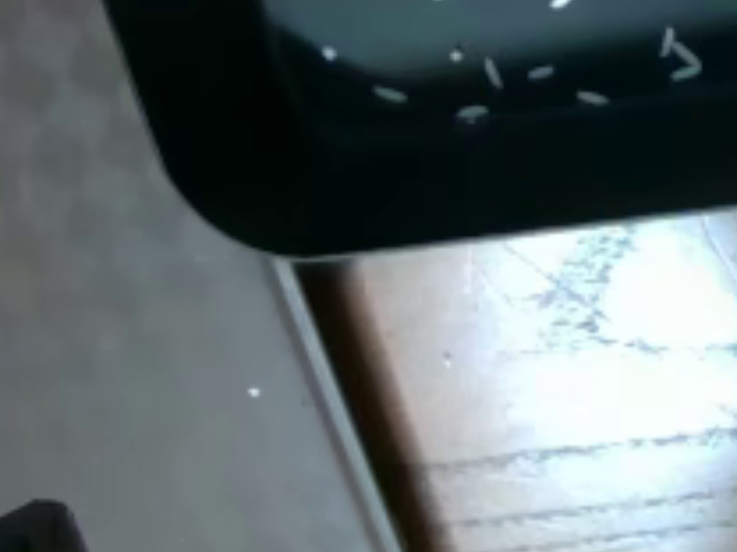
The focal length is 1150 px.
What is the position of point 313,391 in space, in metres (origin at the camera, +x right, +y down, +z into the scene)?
(-0.011, 0.027, 0.292)

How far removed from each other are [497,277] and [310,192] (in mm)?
50

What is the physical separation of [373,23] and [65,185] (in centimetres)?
8.6

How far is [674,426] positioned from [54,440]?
159mm

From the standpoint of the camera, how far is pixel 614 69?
9.10 inches

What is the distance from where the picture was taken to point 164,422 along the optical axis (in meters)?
0.310

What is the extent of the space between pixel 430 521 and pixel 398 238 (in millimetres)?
109

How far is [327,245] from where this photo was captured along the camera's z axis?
22.8 centimetres

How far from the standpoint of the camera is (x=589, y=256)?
0.257 m

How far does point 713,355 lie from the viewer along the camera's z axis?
0.851 feet

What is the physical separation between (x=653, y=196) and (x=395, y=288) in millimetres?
82

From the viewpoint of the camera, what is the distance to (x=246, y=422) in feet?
0.994

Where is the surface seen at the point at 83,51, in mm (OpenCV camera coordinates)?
(-60, -49, 267)

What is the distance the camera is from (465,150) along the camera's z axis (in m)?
0.242

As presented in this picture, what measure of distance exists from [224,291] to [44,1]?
7.5cm

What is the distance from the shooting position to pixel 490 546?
30.5cm

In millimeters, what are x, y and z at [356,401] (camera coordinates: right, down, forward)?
(-1, 31, 294)

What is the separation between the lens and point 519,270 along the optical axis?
0.264 meters
